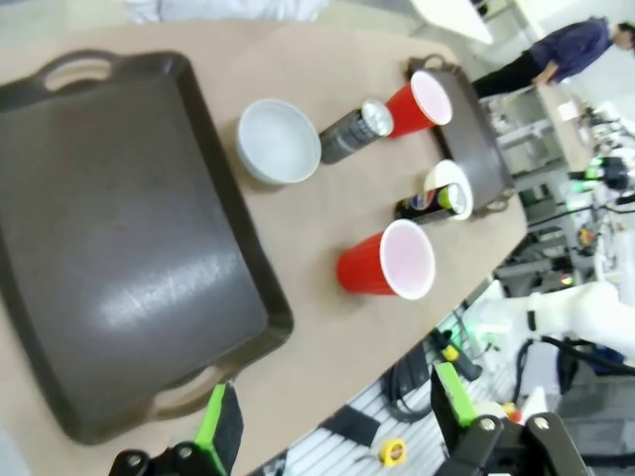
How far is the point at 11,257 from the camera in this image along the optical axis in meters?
0.270

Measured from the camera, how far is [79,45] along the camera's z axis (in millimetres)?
332

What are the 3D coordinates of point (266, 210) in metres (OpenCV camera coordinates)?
(-0.058, -0.047, 0.477)

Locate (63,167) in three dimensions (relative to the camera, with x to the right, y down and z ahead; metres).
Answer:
(-0.264, -0.084, 0.316)

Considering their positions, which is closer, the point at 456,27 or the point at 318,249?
the point at 318,249

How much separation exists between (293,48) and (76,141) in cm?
40.2

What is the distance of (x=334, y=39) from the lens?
0.621m

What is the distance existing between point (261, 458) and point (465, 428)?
0.388 m

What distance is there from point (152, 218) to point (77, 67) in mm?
214

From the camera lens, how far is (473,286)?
69.8cm

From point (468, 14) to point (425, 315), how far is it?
126.1 cm

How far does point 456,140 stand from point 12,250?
82.0cm

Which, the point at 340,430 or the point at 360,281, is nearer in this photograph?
the point at 360,281

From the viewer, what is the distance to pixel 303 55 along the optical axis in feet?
1.893

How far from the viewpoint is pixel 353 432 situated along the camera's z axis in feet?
2.197

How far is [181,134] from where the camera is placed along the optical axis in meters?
0.415

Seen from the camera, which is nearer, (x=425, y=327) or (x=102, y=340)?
(x=102, y=340)

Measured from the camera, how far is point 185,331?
1.251 ft

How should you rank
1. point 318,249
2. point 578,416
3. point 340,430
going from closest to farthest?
point 318,249 < point 340,430 < point 578,416

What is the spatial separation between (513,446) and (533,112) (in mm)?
2290

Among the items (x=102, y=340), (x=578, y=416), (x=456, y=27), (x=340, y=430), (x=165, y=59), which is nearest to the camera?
(x=102, y=340)

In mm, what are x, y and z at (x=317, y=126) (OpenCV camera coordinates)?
(11, -191, 553)

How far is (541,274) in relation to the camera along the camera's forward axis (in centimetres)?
209.6
